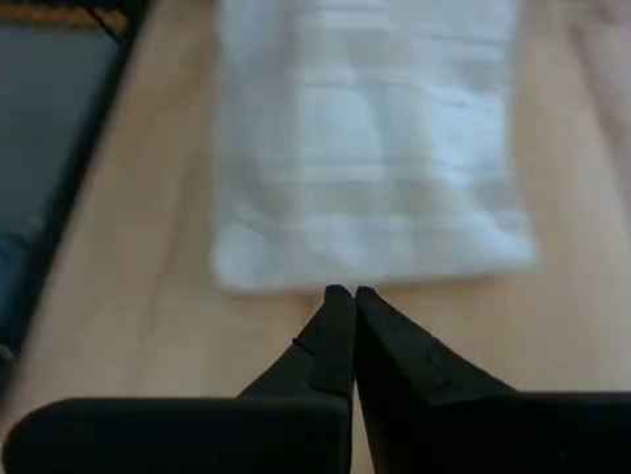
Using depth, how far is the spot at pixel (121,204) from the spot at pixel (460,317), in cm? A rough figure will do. 24 cm
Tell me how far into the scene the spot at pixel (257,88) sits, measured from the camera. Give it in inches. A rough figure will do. 10 in
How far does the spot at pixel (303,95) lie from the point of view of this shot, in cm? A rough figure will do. 24 cm
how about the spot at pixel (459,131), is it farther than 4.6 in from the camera yes
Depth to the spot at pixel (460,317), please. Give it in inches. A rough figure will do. 10 in
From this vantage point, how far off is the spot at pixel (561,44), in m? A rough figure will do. 0.38 m
